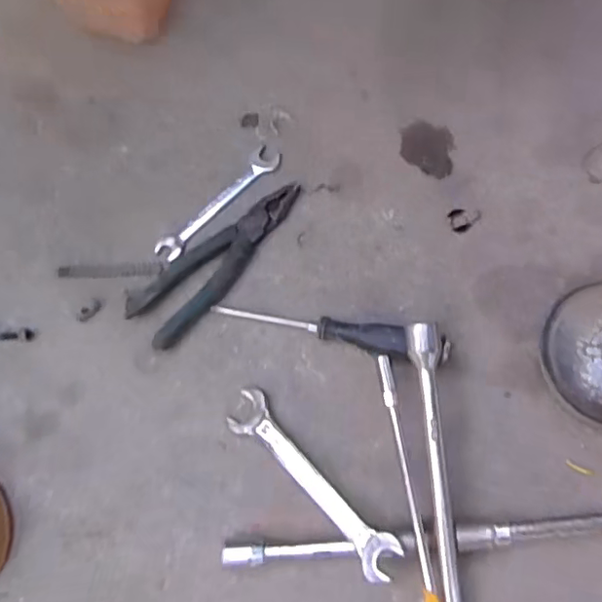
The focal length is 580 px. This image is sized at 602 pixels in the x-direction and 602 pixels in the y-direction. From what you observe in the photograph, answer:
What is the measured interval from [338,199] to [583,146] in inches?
9.56

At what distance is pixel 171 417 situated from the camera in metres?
0.542

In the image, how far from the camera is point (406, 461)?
46.4 cm

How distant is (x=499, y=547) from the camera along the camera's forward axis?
442 millimetres

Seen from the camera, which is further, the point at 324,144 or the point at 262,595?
the point at 324,144

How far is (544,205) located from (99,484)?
0.466m

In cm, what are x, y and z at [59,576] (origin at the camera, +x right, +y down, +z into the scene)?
(-19.0, 22.3, 52.9)

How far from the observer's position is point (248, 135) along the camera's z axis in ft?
1.914

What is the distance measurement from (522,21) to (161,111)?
0.377 m

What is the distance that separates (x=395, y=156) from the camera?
549 millimetres

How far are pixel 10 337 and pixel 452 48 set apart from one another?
50.3cm

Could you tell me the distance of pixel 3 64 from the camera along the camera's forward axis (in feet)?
2.108

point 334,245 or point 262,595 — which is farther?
point 334,245

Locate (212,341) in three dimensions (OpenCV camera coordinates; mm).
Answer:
(-74, 35, 546)

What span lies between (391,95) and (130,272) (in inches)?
11.92

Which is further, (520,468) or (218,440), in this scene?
(218,440)

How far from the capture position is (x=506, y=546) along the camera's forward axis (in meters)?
0.445

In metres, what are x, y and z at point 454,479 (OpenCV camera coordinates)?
(0.128, 0.145, 0.466)

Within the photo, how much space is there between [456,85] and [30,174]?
1.402 ft

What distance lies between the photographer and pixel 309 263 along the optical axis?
545mm

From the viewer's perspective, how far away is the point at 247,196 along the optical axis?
56.0 cm
